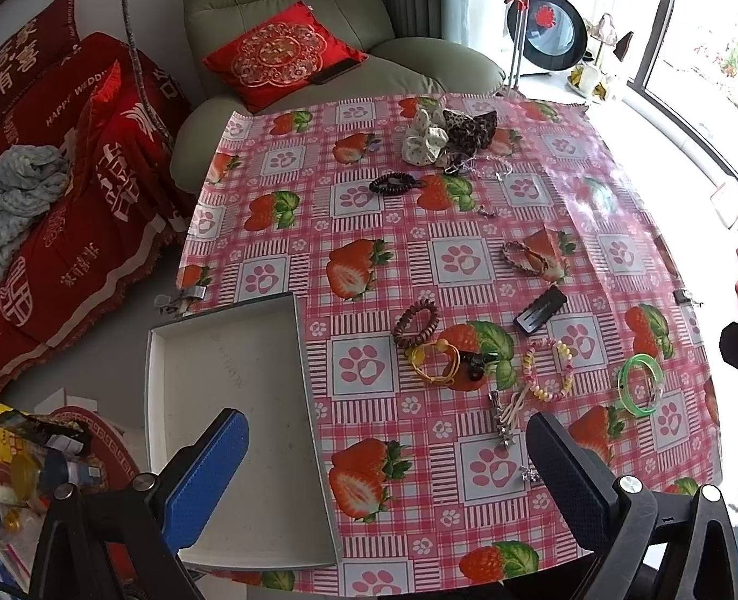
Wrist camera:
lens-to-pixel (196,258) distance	46 centimetres
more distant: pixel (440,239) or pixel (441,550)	pixel (440,239)
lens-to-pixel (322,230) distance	45 centimetres
